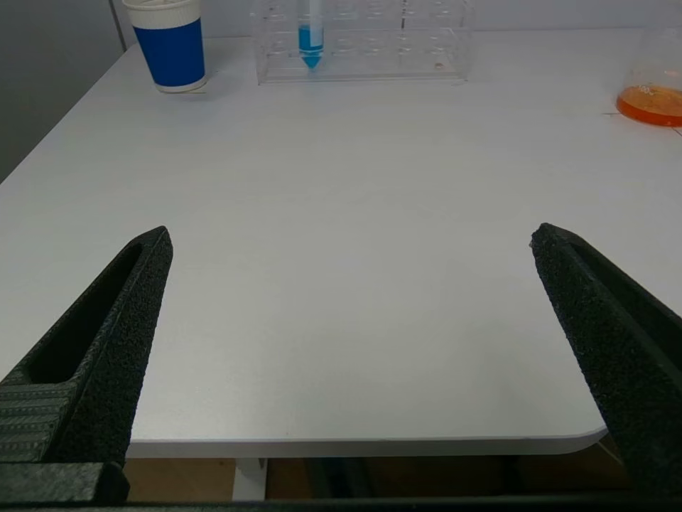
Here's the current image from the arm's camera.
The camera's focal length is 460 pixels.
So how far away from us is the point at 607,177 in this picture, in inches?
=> 14.7
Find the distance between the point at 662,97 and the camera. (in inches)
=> 16.9
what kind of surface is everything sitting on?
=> It's a plain, smooth white tabletop.
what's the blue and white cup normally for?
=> Holding drinks.
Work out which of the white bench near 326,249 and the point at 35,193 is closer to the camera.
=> white bench near 326,249
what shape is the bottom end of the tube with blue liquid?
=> It tapers down to a cone-shaped point.
